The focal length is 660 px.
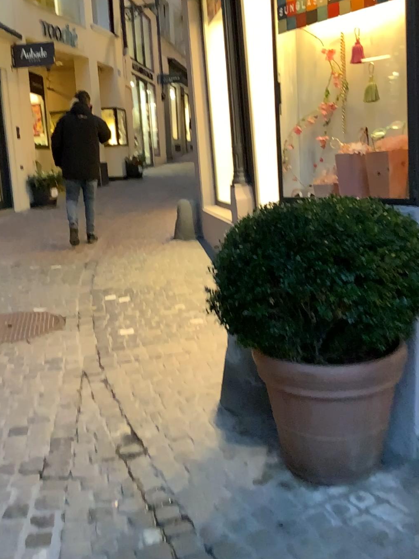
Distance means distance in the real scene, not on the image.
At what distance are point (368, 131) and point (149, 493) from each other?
1.63 metres

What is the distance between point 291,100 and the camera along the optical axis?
2988mm

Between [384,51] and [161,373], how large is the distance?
195cm

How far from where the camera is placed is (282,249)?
2073mm

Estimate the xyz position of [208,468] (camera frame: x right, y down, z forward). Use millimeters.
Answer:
(-5, 715, 2539)

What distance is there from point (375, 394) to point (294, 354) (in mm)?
301

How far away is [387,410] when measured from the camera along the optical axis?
94.2 inches

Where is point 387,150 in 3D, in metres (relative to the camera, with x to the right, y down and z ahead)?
(0.69, -0.50, 2.52)

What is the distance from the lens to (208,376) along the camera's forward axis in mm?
3435

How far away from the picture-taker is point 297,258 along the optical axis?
2.04 m

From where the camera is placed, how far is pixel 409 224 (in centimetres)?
227

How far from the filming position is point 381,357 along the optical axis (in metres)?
2.28

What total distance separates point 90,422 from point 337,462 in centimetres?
118

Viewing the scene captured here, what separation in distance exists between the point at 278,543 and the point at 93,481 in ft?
2.55

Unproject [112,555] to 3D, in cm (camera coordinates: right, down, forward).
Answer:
(-30, 84, 206)

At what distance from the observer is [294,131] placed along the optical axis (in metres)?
3.02

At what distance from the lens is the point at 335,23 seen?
8.97 feet
